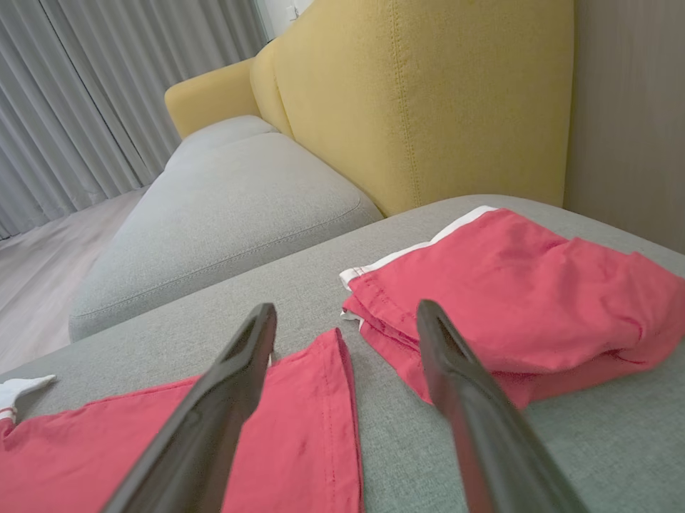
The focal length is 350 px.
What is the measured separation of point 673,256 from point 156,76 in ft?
12.025

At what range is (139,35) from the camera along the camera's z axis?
2.912 meters

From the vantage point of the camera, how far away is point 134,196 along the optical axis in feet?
9.891

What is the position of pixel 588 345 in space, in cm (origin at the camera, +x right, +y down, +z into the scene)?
(11.7, 4.2, 16.2)

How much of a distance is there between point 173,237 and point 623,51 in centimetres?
73.0

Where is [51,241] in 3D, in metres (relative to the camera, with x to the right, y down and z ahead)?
(-2.111, -0.113, 2.504)

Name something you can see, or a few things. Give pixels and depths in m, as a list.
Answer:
- yellow backrest (427, 93): 0.489 m

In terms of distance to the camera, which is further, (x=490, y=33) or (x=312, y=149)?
(x=312, y=149)

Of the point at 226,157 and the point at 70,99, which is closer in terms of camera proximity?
the point at 226,157

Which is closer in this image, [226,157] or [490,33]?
[490,33]

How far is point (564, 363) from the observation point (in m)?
0.159

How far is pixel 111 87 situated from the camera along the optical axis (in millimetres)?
2985

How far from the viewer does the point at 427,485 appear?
154 millimetres

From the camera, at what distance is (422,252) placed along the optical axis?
0.270m

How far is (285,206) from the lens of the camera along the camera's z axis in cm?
61.9

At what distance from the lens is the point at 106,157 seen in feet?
10.327

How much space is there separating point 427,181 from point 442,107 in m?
0.104

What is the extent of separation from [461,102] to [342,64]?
237mm
